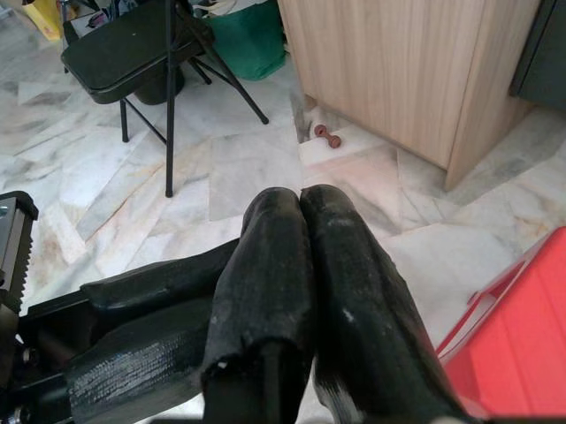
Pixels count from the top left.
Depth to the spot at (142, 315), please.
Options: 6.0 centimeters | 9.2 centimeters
9.2 centimeters

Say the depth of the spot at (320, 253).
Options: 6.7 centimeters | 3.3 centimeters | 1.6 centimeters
6.7 centimeters

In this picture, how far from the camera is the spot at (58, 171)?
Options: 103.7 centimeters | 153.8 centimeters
153.8 centimeters

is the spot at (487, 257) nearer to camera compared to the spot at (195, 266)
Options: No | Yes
No

